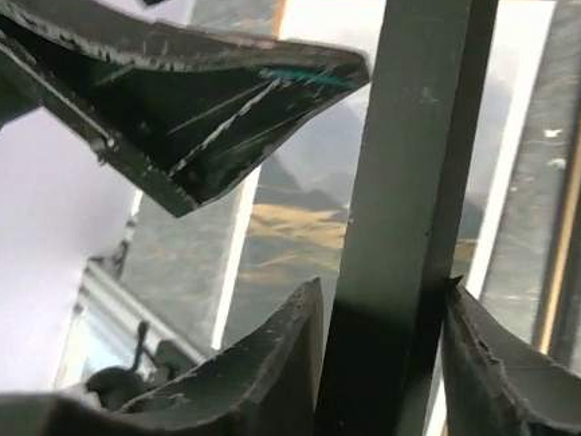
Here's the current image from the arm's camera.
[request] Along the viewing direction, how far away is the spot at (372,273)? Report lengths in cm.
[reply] 12.6 cm
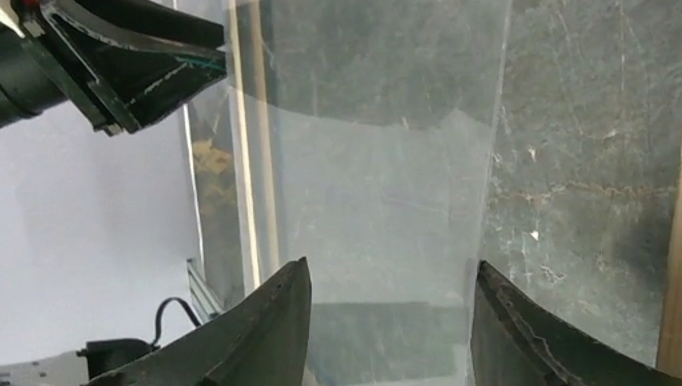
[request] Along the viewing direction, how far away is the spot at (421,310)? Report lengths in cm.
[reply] 23.4 cm
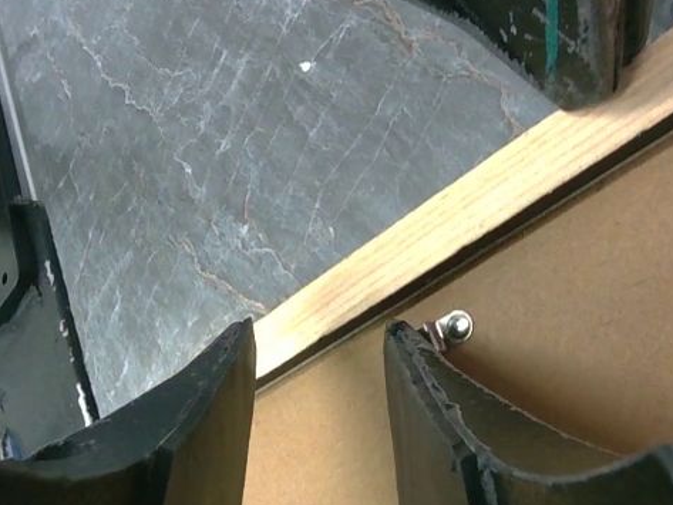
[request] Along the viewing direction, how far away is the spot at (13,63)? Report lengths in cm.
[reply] 36.1 cm
